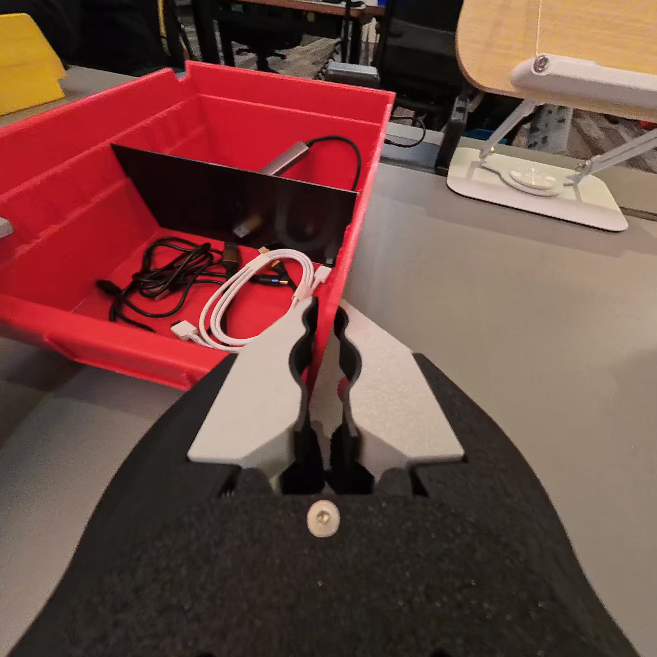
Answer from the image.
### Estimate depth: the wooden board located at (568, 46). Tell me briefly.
About 246 mm.

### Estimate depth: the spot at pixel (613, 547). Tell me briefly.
About 147 mm.

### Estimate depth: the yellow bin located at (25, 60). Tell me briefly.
About 431 mm.

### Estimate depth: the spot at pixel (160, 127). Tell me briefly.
About 252 mm.

